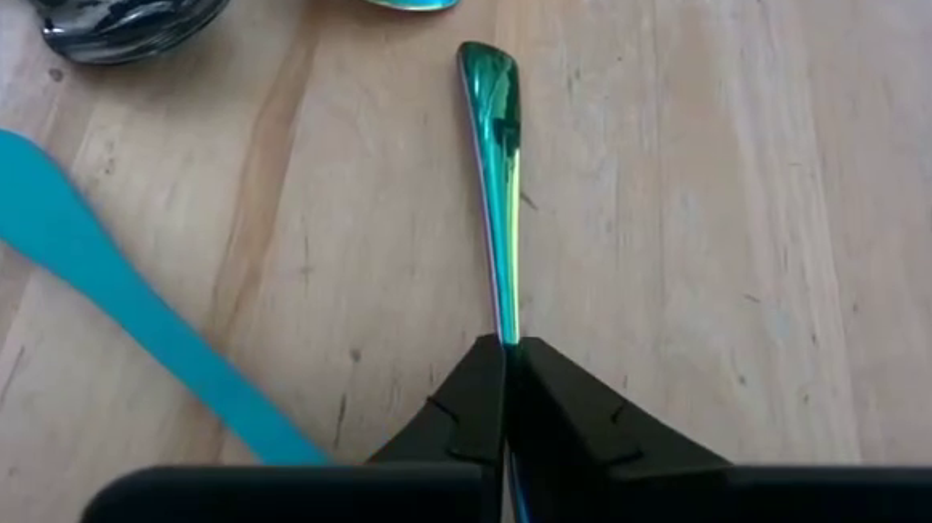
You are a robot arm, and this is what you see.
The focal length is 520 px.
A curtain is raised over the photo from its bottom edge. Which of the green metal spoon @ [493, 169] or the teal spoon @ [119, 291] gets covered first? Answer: the teal spoon
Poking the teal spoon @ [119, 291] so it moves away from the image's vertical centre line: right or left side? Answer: right
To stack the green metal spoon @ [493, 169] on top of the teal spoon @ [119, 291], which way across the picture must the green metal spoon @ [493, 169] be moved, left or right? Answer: left
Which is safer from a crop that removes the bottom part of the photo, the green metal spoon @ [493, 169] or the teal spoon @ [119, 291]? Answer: the green metal spoon
